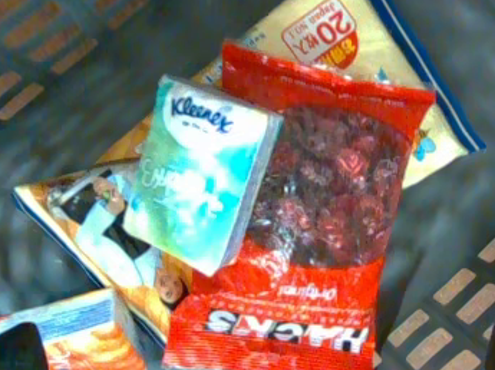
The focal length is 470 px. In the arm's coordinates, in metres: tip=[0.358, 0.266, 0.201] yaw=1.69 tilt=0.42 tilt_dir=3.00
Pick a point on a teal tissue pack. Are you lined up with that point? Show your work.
Teal tissue pack: pixel (208, 145)
Where the gripper would land: (238, 245)
Offset right in the image ≈ -0.013 m
Offset up in the image ≈ 0.044 m
Image right, in the arm's axes = (cos(yaw), sin(yaw)) = (cos(1.69), sin(1.69)) = (-0.119, 0.993)
Image up, in the arm's axes = (-sin(yaw), cos(yaw)) = (-0.993, -0.119)
Move = offset right · image right + offset up · image up = -0.013 · (-0.119, 0.993) + 0.044 · (-0.993, -0.119) = (-0.042, -0.018) m
New position = tip + move = (0.358, 0.266) + (-0.042, -0.018) = (0.316, 0.248) m
Length of the move = √((-0.042)² + (-0.018)²) = 0.046 m
Lined up (within 0.02 m)? 0.046 ≥ 0.02, so no
